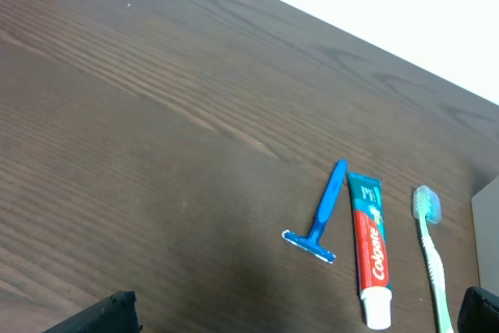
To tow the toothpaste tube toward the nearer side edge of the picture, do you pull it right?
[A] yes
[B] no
[A]

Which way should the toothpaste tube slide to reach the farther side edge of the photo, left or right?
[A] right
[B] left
[B]

